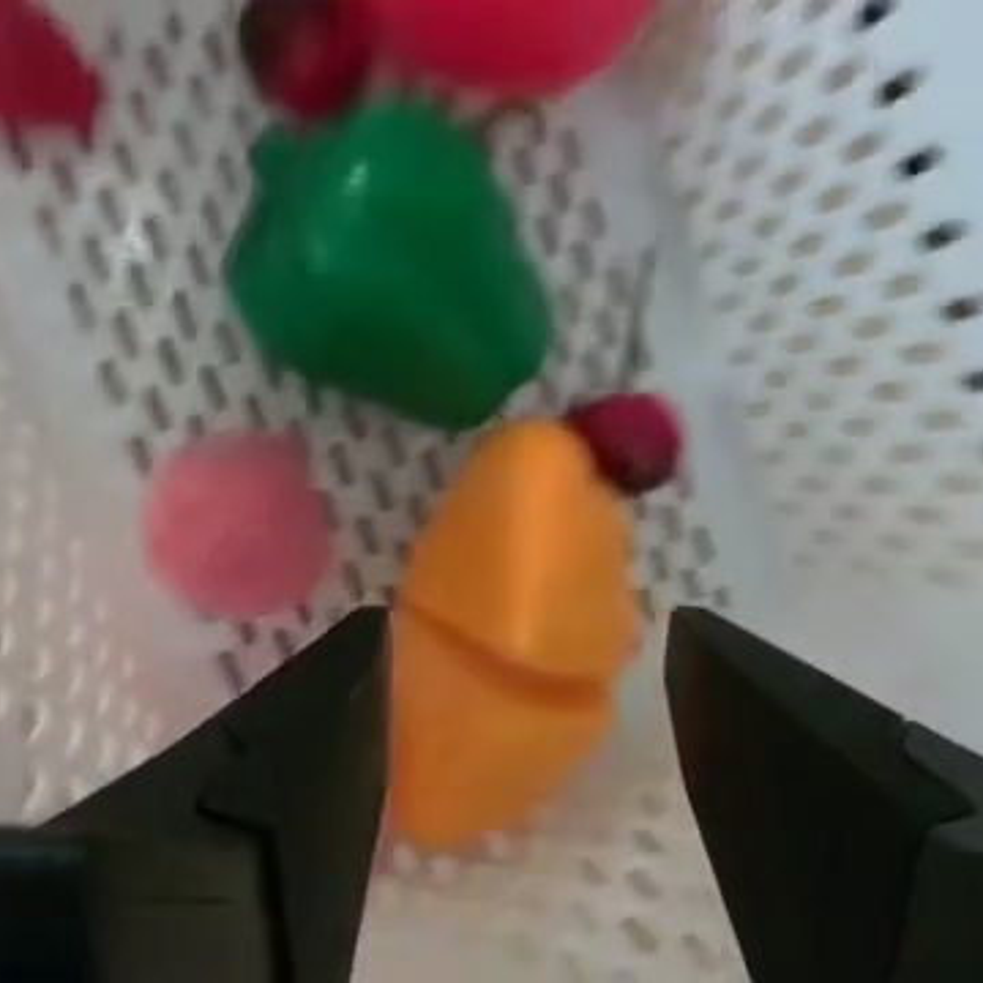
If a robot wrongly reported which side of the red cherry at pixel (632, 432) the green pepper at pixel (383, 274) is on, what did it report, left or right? right
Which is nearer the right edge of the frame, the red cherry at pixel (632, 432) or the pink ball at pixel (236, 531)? the red cherry
